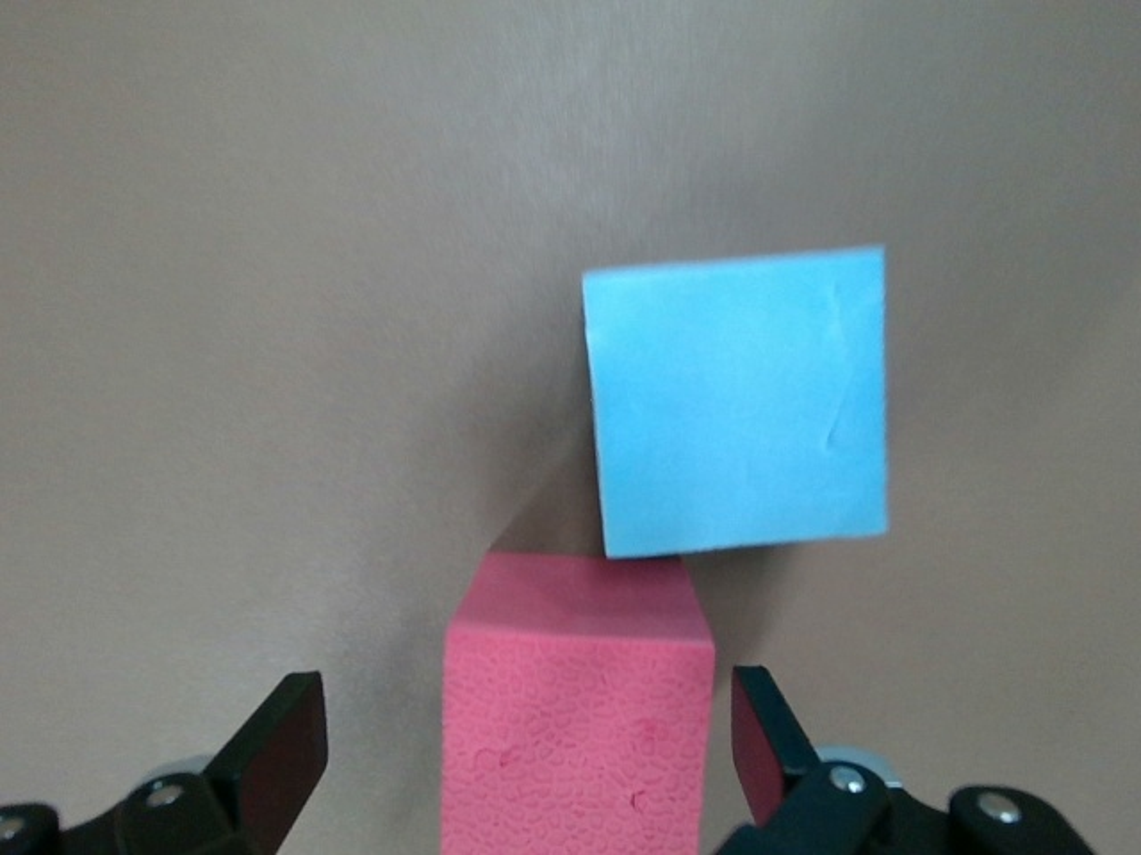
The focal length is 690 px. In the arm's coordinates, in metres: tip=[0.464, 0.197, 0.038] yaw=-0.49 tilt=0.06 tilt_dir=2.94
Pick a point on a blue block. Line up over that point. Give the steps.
Blue block: at (735, 401)
Going straight down, the gripper lands at: (529, 681)
Error right in the picture ~ 0.044 m
Error up in the picture ~ 0.068 m
Picture right, in the arm's axes = (cos(yaw), sin(yaw)) = (cos(-0.49), sin(-0.49)) = (0.882, -0.471)
Picture up, in the arm's axes = (-sin(yaw), cos(yaw)) = (0.471, 0.882)
Move = error right * picture right + error up * picture up = 0.044 * (0.882, -0.471) + 0.068 * (0.471, 0.882) = (0.071, 0.039) m
Goal = tip + move = (0.464, 0.197) + (0.071, 0.039) = (0.535, 0.236) m
Length of the move = sqrt(0.071**2 + 0.039**2) = 0.081 m
Lined up already (within 0.02 m)? 0.081 >= 0.02, so no
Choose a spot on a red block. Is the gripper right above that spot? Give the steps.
Red block: at (574, 715)
Going straight down, the gripper lands at: (529, 681)
Error right in the picture ~ 0.011 m
Error up in the picture ~ -0.003 m
Picture right, in the arm's axes = (cos(yaw), sin(yaw)) = (cos(-0.49), sin(-0.49)) = (0.882, -0.471)
Picture up, in the arm's axes = (-sin(yaw), cos(yaw)) = (0.471, 0.882)
Move = error right * picture right + error up * picture up = 0.011 * (0.882, -0.471) + (-0.003) * (0.471, 0.882) = (0.008, -0.008) m
Goal = tip + move = (0.464, 0.197) + (0.008, -0.008) = (0.472, 0.189) m
Length of the move = sqrt(0.008**2 + (-0.008)**2) = 0.011 m
Lined up (within 0.02 m)? 0.011 < 0.02, so yes
